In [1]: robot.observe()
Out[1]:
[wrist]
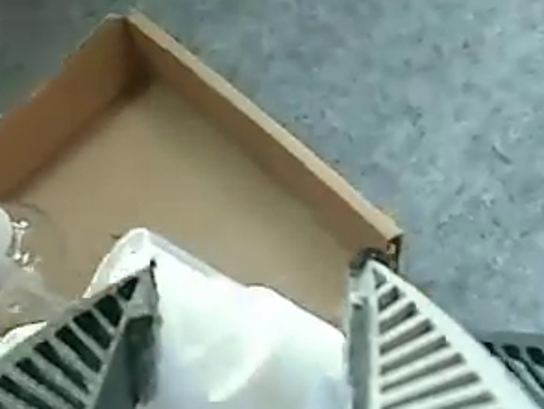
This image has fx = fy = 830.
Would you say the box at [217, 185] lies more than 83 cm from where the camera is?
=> No
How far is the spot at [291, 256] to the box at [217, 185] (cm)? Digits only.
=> 4.5
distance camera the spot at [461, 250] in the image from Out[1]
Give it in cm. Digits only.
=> 32.6
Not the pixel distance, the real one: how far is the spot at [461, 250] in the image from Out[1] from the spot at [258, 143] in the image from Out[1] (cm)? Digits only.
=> 8.7
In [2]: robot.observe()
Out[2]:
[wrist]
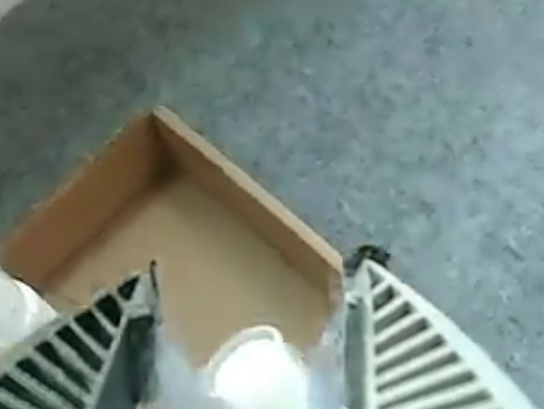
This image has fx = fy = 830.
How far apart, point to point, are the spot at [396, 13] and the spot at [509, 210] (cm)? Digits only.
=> 11.7
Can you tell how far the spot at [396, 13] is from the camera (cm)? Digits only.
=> 42.2
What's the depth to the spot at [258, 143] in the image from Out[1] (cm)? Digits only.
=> 33.0
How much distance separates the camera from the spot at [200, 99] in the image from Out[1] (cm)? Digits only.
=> 34.8
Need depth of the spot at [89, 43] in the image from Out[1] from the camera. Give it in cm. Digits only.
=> 34.1
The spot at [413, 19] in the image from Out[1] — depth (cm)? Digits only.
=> 36.9
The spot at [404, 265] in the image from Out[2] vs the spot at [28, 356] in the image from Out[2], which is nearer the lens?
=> spot at [28, 356] in the image from Out[2]
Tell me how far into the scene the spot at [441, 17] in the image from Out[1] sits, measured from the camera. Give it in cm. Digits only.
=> 36.8
